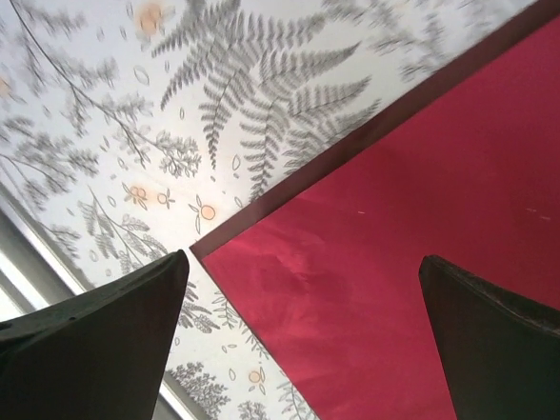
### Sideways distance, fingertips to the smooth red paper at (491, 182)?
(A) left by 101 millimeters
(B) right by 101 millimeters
B

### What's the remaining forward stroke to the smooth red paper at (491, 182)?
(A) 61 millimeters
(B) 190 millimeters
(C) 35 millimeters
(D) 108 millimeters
A

